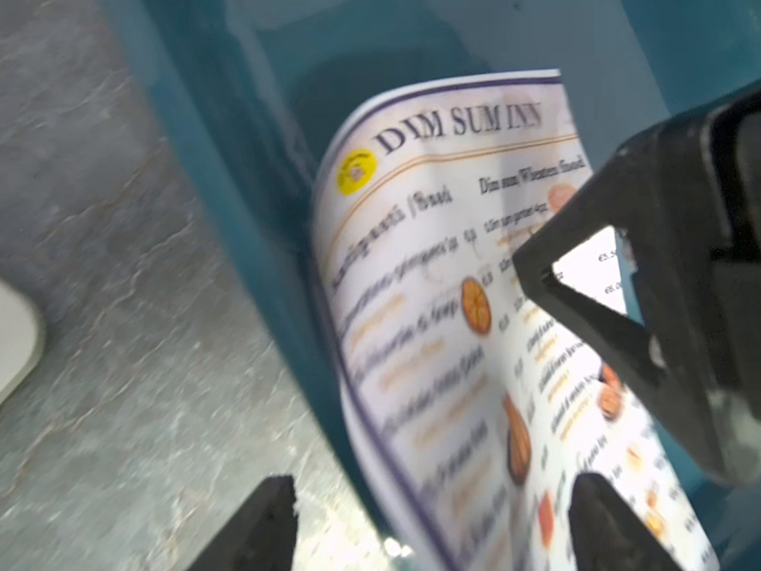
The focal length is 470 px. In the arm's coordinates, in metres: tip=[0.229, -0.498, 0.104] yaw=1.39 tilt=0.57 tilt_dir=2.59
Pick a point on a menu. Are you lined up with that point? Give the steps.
Menu: at (488, 405)
Going straight down, the gripper lands at: (374, 394)
Gap right in the image ≈ 0.023 m
Gap up in the image ≈ 0.011 m (measured parallel to the ground, though from here the point appears below the landing spot)
Image right, in the arm's axes = (cos(yaw), sin(yaw)) = (cos(1.39), sin(1.39)) = (0.180, 0.984)
Image up, in the arm's axes = (-sin(yaw), cos(yaw)) = (-0.984, 0.180)
Move = gap right * image right + gap up * image up = 0.023 * (0.180, 0.984) + 0.011 * (-0.984, 0.180) = (-0.007, 0.025) m
New position = tip + move = (0.229, -0.498) + (-0.007, 0.025) = (0.222, -0.473) m
Length of the move = sqrt((-0.007)^2 + 0.025^2) = 0.026 m
Lined up (within 0.02 m)? 0.026 >= 0.02, so no
